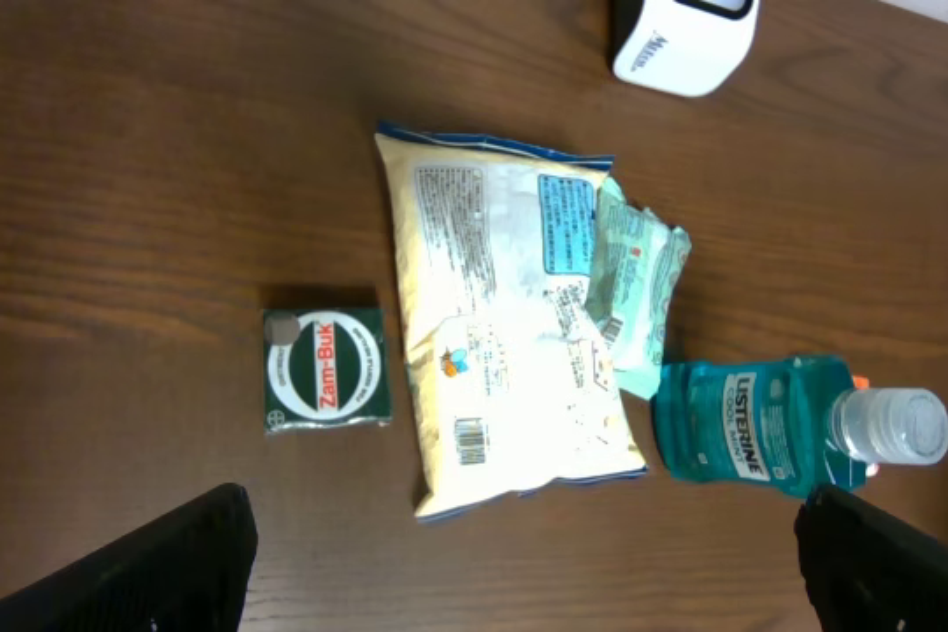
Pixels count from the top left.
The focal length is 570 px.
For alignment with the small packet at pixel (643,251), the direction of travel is right.
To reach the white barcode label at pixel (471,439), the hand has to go left.
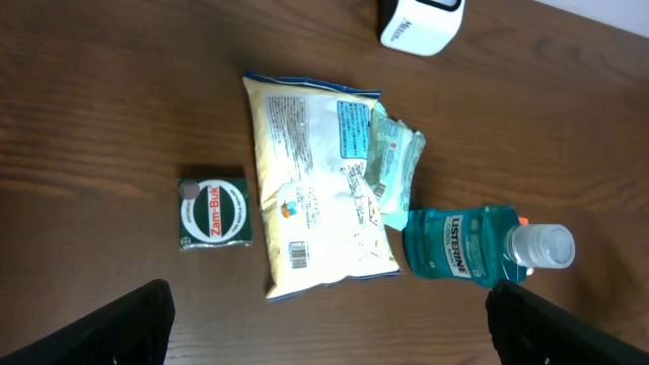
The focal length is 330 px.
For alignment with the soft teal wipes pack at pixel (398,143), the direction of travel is right.
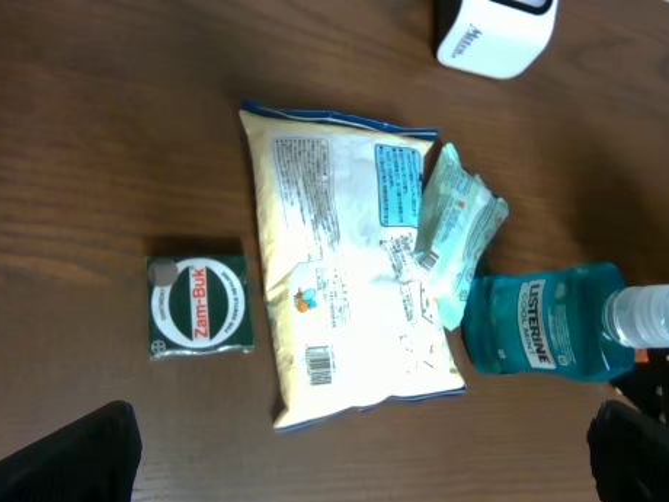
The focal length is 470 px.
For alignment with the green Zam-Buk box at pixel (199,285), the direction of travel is left.
